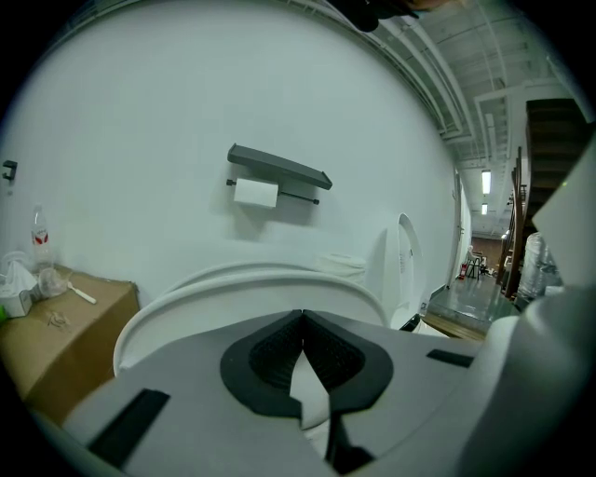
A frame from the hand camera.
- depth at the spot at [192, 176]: 301 millimetres
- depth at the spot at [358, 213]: 550 millimetres
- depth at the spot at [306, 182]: 358 millimetres
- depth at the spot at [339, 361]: 62 millimetres
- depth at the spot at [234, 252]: 375 millimetres
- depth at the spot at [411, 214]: 743 millimetres
